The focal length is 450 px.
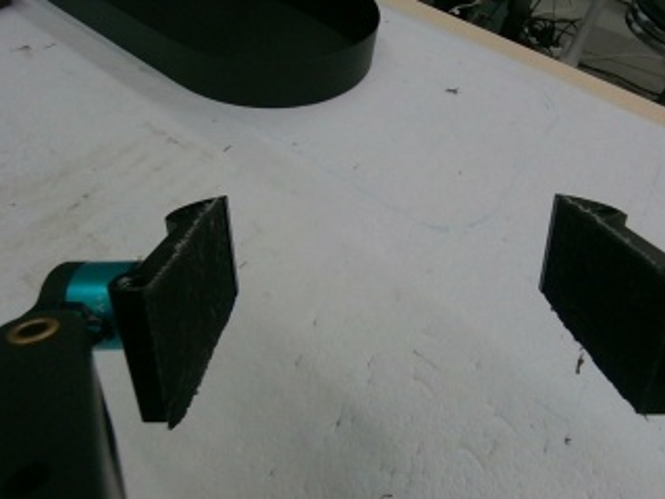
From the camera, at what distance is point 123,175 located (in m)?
0.230

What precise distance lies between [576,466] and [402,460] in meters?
0.064

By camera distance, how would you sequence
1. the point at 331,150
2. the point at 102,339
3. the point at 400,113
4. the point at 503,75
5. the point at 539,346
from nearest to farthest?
the point at 102,339, the point at 539,346, the point at 331,150, the point at 400,113, the point at 503,75

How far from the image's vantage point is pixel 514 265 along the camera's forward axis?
0.215 m

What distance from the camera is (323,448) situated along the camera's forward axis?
15.6 cm

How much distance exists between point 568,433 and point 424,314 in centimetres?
7.0

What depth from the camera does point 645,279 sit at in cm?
7.8

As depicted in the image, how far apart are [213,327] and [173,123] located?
193mm

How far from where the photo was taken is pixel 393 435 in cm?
16.0

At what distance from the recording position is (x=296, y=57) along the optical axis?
317 millimetres

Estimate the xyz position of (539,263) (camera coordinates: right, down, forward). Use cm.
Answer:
(10.2, 0.7, 21.8)

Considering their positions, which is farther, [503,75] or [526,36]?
[526,36]

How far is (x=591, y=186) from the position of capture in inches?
10.14

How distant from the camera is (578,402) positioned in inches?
6.82

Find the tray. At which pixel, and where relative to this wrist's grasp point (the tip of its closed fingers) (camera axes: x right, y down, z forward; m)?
[256,48], offset (-0.067, -0.148, 0.208)

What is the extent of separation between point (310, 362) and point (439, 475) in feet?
0.199

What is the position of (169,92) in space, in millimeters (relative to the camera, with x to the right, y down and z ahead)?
(-99, -95, 278)

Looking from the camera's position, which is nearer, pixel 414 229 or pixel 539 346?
pixel 539 346
